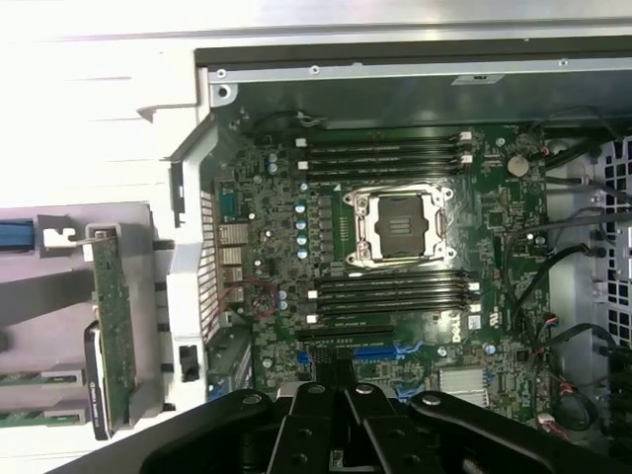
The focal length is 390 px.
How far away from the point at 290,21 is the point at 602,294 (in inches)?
15.59

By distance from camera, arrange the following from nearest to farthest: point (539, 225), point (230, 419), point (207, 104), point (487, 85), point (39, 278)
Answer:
point (230, 419), point (207, 104), point (487, 85), point (39, 278), point (539, 225)

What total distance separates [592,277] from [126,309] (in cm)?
44.0

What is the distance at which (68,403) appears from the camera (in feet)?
1.176

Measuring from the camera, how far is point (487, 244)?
36.5cm

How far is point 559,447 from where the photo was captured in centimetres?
7.9

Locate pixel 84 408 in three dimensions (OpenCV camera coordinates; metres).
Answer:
(-0.210, 0.152, 0.349)

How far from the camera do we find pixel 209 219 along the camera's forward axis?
1.013 feet

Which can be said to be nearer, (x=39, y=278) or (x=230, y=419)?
(x=230, y=419)

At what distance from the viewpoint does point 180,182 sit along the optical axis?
0.733 ft

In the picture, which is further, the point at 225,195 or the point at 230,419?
the point at 225,195

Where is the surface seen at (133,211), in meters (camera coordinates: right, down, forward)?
(-0.172, -0.028, 0.368)

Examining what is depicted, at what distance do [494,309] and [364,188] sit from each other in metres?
0.168

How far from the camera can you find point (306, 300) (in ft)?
1.179

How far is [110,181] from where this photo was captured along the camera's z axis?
37.1cm

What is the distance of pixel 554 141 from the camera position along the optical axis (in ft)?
1.218

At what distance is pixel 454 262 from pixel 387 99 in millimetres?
171
